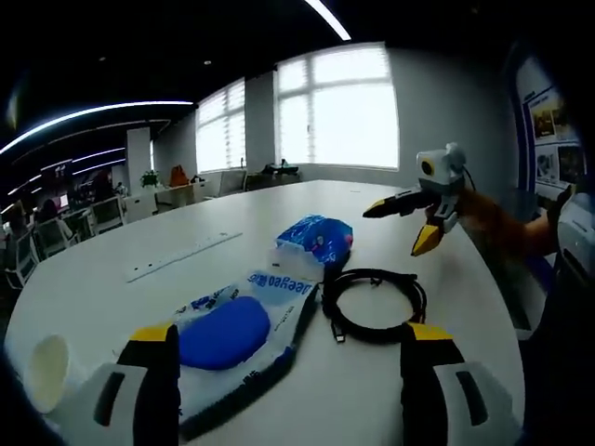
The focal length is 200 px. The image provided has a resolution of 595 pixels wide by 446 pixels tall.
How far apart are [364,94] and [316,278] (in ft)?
7.779

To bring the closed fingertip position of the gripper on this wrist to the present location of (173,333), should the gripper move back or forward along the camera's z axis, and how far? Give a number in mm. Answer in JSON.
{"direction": "back", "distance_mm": 41}

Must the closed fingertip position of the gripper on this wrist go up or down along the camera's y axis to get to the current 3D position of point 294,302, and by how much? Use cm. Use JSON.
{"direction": "down", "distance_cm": 2.1}

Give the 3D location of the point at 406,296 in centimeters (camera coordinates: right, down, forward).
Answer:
(15.2, 8.5, 22.1)

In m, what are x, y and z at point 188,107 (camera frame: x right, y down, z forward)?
(-2.593, -3.121, 3.562)

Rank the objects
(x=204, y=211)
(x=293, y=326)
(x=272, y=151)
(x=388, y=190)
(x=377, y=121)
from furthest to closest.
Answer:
(x=272, y=151) > (x=377, y=121) > (x=388, y=190) > (x=204, y=211) > (x=293, y=326)

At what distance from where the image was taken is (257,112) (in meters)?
2.576

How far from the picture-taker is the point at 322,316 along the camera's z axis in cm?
20.7

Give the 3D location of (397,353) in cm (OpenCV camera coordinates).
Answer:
(10.0, 11.5, 14.3)

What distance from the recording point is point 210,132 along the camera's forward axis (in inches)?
133.43

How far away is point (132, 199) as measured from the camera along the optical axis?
2.095 m

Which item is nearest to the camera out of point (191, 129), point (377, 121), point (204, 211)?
point (204, 211)

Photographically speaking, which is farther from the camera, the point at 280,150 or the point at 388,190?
the point at 280,150

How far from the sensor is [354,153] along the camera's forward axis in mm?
2069

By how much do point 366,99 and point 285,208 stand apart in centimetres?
198.0

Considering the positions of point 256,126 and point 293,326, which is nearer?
point 293,326

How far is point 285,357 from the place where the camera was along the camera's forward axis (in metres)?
0.138

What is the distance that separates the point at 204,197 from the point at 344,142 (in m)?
2.311

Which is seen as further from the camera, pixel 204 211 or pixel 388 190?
pixel 388 190

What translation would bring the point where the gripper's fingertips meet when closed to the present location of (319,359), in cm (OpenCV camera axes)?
(2.6, 6.4, 2.7)

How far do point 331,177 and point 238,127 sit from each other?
1953 mm

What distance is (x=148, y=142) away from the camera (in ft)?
12.337

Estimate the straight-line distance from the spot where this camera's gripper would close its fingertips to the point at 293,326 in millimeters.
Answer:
52

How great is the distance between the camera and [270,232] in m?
0.477

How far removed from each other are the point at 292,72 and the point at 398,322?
3.136m

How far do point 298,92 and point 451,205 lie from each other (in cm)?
276.4

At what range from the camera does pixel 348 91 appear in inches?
72.08
